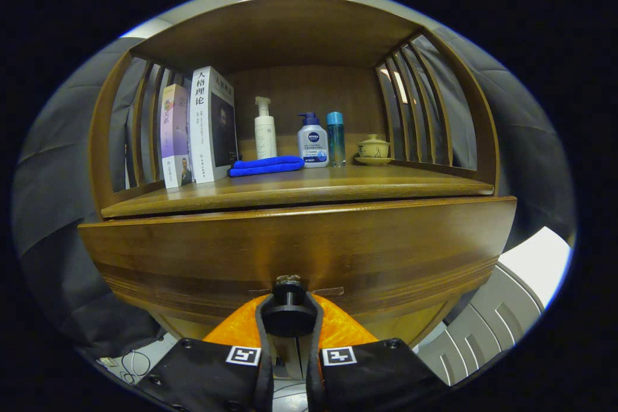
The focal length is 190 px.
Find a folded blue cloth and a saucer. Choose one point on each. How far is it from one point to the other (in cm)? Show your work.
Folded blue cloth: pixel (266, 166), depth: about 32.5 cm
Saucer: pixel (373, 162), depth: about 37.6 cm
Difference in the image plane: about 22.3 cm
Depth difference = 37.6 - 32.5 = 5.1 cm
Straight-line distance = sqrt(difference in the image plane^2 + depth difference^2) = sqrt(22.3^2 + 5.1^2) = 22.9 cm
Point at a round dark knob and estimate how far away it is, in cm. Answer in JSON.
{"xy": [288, 310], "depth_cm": 10.7}
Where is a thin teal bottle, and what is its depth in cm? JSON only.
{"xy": [335, 139], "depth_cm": 36.5}
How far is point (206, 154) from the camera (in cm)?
27.6
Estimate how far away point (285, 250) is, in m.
0.134
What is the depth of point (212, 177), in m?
0.290
